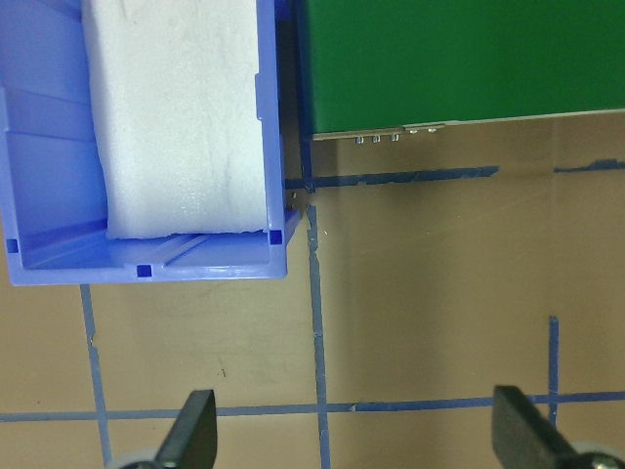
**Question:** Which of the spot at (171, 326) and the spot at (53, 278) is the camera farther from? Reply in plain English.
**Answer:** That would be the spot at (171, 326).

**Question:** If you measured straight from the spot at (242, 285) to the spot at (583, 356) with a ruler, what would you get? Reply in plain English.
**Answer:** The distance is about 35.8 centimetres.

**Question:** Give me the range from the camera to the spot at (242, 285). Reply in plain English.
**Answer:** It's about 46.5 centimetres away.

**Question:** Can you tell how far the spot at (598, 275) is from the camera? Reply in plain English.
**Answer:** That's 45.2 centimetres.

